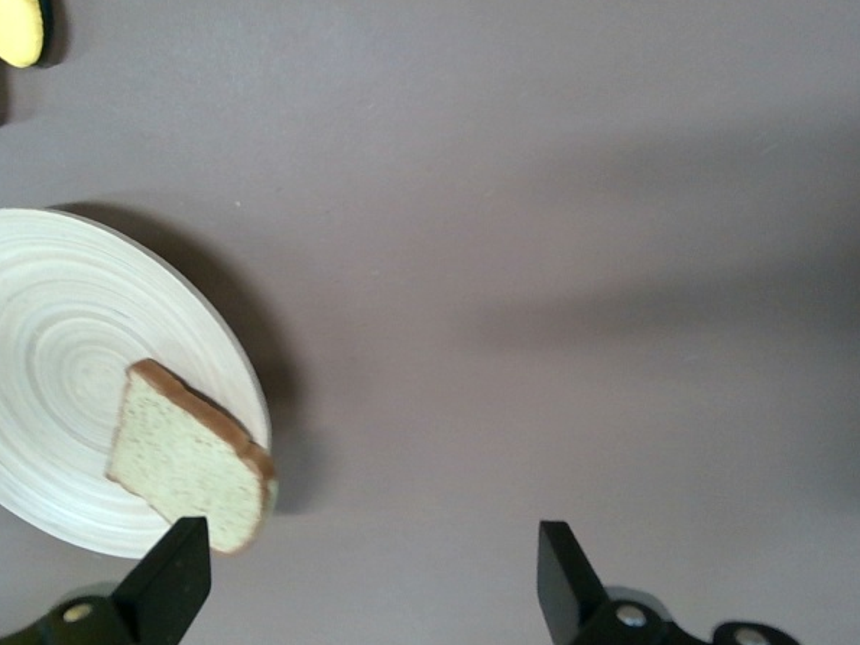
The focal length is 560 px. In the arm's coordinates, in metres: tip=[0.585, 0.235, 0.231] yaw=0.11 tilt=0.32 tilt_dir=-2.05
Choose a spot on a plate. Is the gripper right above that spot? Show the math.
Plate: pixel (59, 301)
Going straight down, the gripper lands at: (456, 293)
Gap right in the picture ≈ -0.291 m
Gap up in the picture ≈ -0.014 m
Picture right, in the arm's axes = (cos(yaw), sin(yaw)) = (cos(0.11), sin(0.11)) = (0.994, 0.110)
Picture up, in the arm's axes = (-sin(yaw), cos(yaw)) = (-0.110, 0.994)
Move = gap right · picture right + gap up · picture up = -0.291 · (0.994, 0.110) + (-0.014) · (-0.110, 0.994) = (-0.288, -0.046) m
New position = tip + move = (0.585, 0.235) + (-0.288, -0.046) = (0.297, 0.189) m
Length of the move = √((-0.288)² + (-0.046)²) = 0.292 m
Lined up (within 0.02 m)? 0.292 ≥ 0.02, so no
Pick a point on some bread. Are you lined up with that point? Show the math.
Bread: pixel (182, 453)
Going straight down, the gripper lands at: (456, 293)
Gap right in the picture ≈ -0.196 m
Gap up in the picture ≈ -0.119 m
Picture right, in the arm's axes = (cos(yaw), sin(yaw)) = (cos(0.11), sin(0.11)) = (0.994, 0.110)
Picture up, in the arm's axes = (-sin(yaw), cos(yaw)) = (-0.110, 0.994)
Move = gap right · picture right + gap up · picture up = -0.196 · (0.994, 0.110) + (-0.119) · (-0.110, 0.994) = (-0.182, -0.140) m
New position = tip + move = (0.585, 0.235) + (-0.182, -0.140) = (0.403, 0.095) m
Length of the move = √((-0.182)² + (-0.140)²) = 0.230 m
Lined up (within 0.02 m)? 0.230 ≥ 0.02, so no
